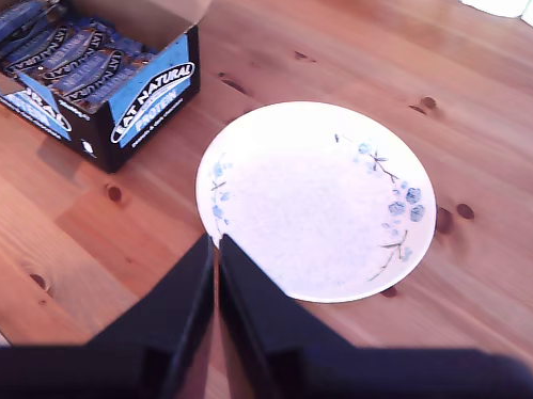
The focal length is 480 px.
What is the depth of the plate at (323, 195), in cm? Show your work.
True span ≈ 19.2 cm
Edges: (220, 132), (416, 265)
Apparent span = √((416 - 220)² + (265 - 132)²) = 237 px
Depth = focal length × true span / apparent span = 480 × 19.2 / 237 = 38.9 cm
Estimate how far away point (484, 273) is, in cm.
39.2
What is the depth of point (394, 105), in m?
0.51
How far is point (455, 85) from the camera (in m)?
0.52
